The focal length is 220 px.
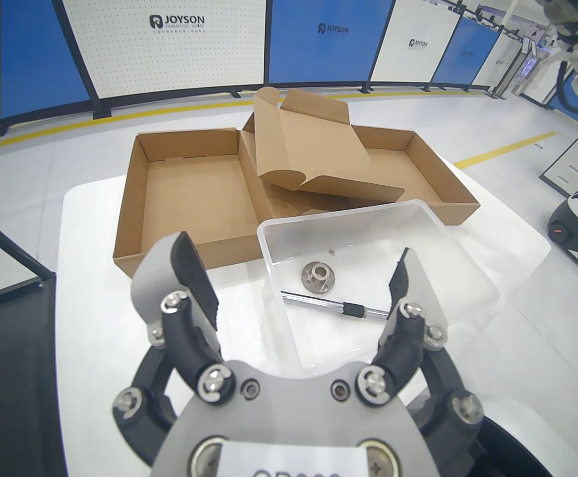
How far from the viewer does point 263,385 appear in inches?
2.51

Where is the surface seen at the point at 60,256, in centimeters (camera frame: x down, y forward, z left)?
(2.9, 34.1, 38.2)

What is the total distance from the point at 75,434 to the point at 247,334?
227 millimetres

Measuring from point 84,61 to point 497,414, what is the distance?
2.935 metres

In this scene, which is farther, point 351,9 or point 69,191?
point 351,9

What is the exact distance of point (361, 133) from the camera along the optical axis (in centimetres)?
61.5

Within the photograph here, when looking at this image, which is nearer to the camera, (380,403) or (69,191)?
(380,403)

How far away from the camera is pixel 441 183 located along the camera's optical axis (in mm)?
540

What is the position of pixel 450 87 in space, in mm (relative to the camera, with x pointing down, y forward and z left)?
(-2544, 3384, -2734)

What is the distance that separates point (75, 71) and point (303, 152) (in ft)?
6.391

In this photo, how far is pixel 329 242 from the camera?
0.389 m

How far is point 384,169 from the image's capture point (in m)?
0.587

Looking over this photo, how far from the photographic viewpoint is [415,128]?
7.153 ft

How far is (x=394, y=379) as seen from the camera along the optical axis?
65 mm

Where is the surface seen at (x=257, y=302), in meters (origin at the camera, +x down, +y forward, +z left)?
(0.099, 0.337, 0.046)

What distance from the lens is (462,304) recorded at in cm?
33.9

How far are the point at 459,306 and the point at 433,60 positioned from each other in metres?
3.689

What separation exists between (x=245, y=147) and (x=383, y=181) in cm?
29.7

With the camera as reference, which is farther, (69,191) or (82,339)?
(69,191)

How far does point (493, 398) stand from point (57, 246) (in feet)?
6.722

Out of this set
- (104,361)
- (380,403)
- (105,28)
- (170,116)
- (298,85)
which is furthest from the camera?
(298,85)

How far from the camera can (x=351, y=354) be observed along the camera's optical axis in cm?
31.1

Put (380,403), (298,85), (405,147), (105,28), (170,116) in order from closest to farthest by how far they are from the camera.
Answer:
(380,403)
(405,147)
(105,28)
(170,116)
(298,85)
